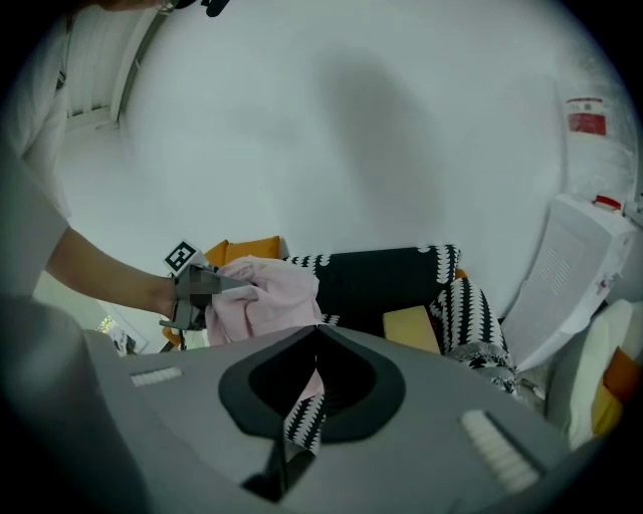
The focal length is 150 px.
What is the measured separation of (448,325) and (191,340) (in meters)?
1.539

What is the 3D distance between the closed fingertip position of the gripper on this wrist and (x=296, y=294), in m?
0.135

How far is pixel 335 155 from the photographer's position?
520mm

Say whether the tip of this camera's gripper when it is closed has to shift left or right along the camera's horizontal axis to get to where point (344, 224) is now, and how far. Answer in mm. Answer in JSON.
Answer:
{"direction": "right", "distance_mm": 115}

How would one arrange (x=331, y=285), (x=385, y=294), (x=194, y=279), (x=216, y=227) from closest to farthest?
(x=194, y=279)
(x=385, y=294)
(x=331, y=285)
(x=216, y=227)

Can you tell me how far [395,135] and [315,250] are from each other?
62.0 centimetres

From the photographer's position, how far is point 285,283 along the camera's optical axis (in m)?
0.241

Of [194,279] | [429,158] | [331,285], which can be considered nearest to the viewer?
[194,279]

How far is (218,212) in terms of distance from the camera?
881 mm

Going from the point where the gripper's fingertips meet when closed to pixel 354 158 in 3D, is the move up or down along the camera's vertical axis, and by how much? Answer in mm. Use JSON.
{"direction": "up", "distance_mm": 418}

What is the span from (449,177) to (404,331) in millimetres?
619

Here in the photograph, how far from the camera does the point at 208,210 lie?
90.4 cm

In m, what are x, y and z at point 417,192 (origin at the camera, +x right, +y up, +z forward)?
(0.367, 0.239, 0.492)

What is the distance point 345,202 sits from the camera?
61.2cm

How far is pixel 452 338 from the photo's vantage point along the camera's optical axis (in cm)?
40.9

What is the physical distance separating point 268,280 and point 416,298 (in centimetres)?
64.6

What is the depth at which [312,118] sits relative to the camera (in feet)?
1.515

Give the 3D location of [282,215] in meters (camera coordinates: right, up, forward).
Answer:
(-0.190, 0.203, 0.744)

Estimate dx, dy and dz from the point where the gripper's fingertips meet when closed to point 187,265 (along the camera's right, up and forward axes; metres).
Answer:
(-0.231, 0.035, 0.114)

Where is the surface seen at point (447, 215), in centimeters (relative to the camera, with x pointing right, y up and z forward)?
(50.5, 15.9, 48.7)

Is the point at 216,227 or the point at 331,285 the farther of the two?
the point at 216,227

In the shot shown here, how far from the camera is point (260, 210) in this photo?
30.24 inches

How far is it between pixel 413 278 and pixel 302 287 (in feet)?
1.848

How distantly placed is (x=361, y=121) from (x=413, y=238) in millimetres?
503

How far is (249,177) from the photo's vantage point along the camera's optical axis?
2.235 feet

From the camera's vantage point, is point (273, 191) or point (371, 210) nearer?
point (371, 210)

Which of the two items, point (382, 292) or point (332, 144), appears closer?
point (332, 144)
